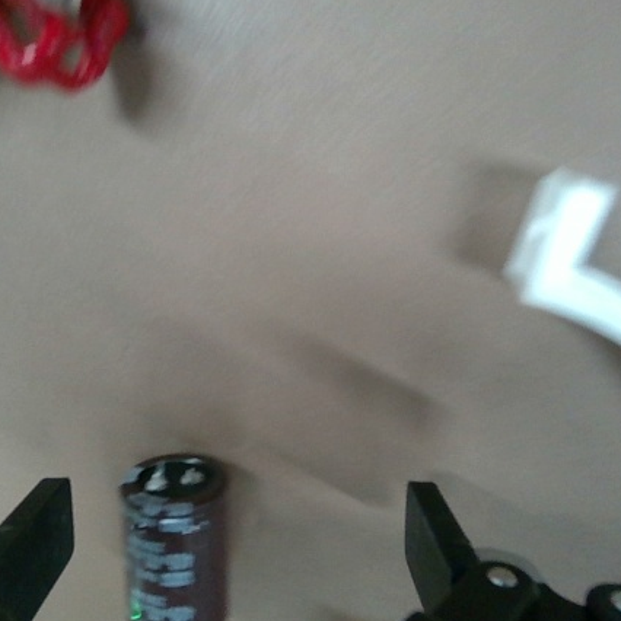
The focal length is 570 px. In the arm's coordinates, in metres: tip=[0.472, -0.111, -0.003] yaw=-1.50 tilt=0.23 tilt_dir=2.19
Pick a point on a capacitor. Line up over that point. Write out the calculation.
Capacitor: pixel (174, 494)
Going straight down, the gripper lands at: (238, 511)
Gap right in the image ≈ -0.014 m
Gap up in the image ≈ 0.011 m
Image right, in the arm's axes = (cos(yaw), sin(yaw)) = (cos(-1.50), sin(-1.50)) = (0.071, -0.997)
Image up, in the arm's axes = (-sin(yaw), cos(yaw)) = (0.997, 0.071)
Move = gap right × image right + gap up × image up = -0.014 × (0.071, -0.997) + 0.011 × (0.997, 0.071) = (0.010, 0.015) m
Goal = tip + move = (0.472, -0.111) + (0.010, 0.015) = (0.482, -0.096) m
Length of the move = √(0.010² + 0.015²) = 0.018 m
Lined up to begin with (within 0.02 m)? 0.018 < 0.02, so yes
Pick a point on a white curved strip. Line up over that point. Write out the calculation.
White curved strip: pixel (553, 277)
Going straight down, the gripper lands at: (238, 511)
Gap right in the image ≈ 0.074 m
Gap up in the image ≈ 0.074 m
Image right, in the arm's axes = (cos(yaw), sin(yaw)) = (cos(-1.50), sin(-1.50)) = (0.071, -0.997)
Image up, in the arm's axes = (-sin(yaw), cos(yaw)) = (0.997, 0.071)
Move = gap right × image right + gap up × image up = 0.074 × (0.071, -0.997) + 0.074 × (0.997, 0.071) = (0.079, -0.069) m
Goal = tip + move = (0.472, -0.111) + (0.079, -0.069) = (0.551, -0.180) m
Length of the move = √(0.079² + (-0.069)²) = 0.105 m
Lined up to begin with (within 0.02 m)? 0.105 ≥ 0.02, so no
